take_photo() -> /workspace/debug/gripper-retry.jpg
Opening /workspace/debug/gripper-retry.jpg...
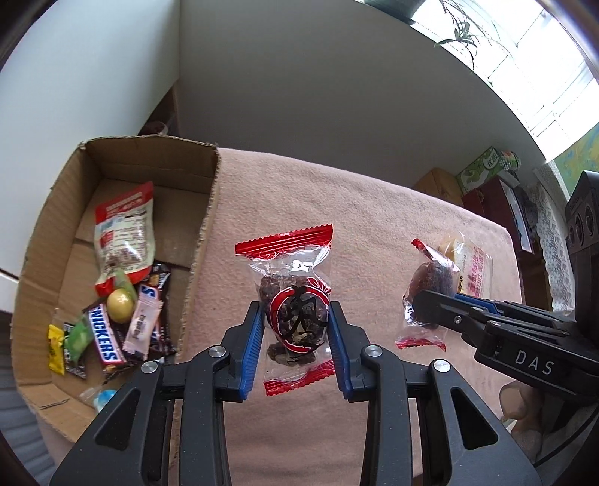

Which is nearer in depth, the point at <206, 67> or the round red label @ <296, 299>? The round red label @ <296, 299>.
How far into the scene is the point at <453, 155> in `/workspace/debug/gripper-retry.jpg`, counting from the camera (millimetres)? Around 690 mm.
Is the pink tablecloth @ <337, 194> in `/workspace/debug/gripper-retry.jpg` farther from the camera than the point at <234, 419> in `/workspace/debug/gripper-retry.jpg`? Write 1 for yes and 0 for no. 1
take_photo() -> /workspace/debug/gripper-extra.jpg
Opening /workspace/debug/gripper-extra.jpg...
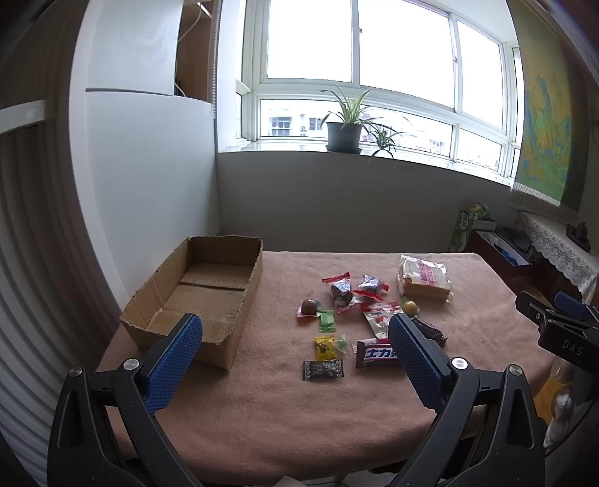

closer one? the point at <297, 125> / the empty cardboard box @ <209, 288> The empty cardboard box @ <209, 288>.
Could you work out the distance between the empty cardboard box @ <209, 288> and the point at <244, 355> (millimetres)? Around 160 mm.
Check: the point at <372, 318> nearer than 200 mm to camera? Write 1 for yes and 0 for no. 0
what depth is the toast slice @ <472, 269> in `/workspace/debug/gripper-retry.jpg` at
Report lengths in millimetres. Around 232 mm.
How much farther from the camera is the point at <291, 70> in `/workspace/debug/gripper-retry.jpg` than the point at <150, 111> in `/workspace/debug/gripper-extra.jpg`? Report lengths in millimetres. 122 mm.
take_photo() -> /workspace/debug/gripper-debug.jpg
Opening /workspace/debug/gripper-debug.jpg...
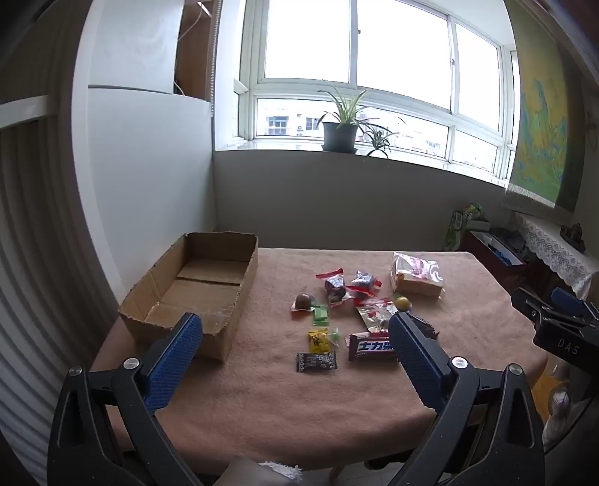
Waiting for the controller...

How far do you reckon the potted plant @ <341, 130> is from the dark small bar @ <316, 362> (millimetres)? Around 777 mm.
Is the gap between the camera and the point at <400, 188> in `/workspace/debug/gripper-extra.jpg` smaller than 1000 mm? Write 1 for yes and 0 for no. 1
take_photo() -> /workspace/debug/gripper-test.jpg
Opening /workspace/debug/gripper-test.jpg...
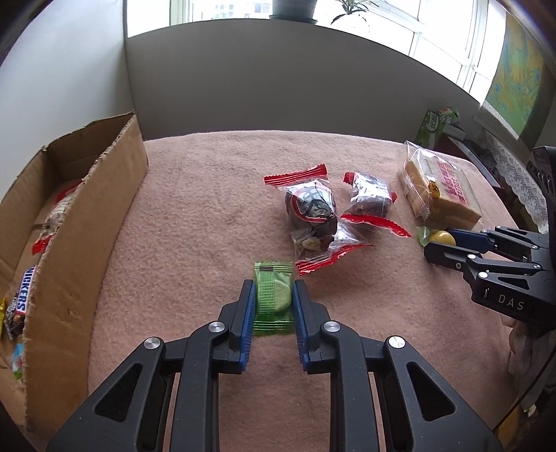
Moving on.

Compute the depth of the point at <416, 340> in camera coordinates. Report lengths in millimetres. Around 105 mm.
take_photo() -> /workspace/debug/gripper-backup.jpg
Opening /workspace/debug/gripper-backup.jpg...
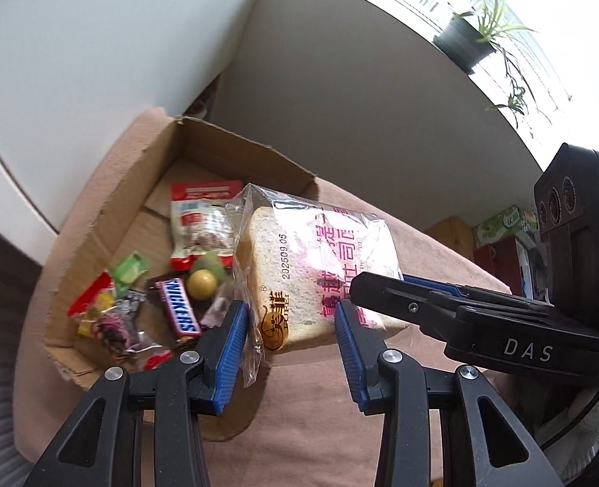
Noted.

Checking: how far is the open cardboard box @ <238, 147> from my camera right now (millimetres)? Around 246 mm.
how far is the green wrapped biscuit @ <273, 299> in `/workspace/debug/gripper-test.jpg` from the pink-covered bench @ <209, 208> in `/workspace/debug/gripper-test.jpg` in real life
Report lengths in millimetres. Around 87 mm.
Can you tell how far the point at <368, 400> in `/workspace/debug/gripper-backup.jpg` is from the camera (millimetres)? Around 64 mm.
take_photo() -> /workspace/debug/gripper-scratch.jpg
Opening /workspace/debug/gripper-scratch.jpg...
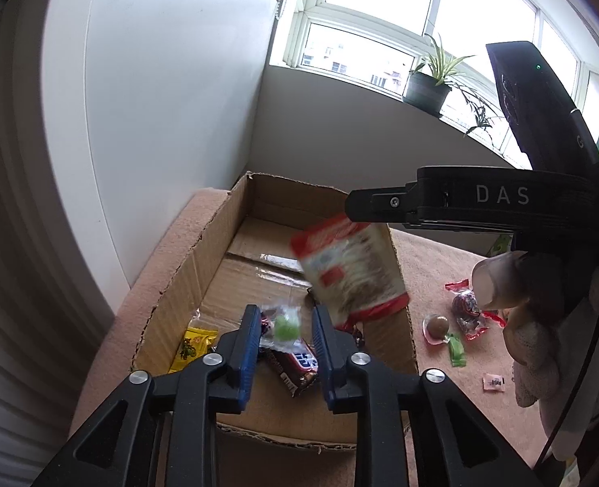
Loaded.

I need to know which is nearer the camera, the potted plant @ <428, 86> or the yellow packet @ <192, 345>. The yellow packet.
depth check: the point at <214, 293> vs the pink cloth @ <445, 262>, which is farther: The pink cloth @ <445, 262>.
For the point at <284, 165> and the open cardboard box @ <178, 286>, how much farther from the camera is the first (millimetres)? Around 588 mm.
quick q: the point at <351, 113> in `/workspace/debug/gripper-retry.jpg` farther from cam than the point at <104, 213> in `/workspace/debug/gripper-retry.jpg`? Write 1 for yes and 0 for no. 1
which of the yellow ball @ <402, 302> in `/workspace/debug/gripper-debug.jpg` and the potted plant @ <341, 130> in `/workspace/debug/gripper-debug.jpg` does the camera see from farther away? The potted plant.
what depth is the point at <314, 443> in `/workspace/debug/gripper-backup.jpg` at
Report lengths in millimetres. Around 214 mm.
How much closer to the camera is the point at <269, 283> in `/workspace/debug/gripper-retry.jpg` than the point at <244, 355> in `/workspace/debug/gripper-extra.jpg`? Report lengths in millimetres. 164 mm.
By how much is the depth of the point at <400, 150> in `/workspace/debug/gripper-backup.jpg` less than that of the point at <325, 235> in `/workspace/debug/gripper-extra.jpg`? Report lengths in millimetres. 217 mm.
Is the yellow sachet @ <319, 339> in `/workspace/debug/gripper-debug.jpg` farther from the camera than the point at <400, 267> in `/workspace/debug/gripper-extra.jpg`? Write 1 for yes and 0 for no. 0
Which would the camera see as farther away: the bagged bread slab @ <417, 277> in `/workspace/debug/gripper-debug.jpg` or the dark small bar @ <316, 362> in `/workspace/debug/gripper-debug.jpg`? The bagged bread slab.
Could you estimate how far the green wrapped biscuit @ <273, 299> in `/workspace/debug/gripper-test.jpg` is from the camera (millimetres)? Around 115 mm.
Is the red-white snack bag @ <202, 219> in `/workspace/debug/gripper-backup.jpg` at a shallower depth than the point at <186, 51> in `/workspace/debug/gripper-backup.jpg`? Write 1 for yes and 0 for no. 1
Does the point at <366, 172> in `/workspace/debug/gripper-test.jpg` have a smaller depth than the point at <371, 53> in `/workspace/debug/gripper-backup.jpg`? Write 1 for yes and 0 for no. 1
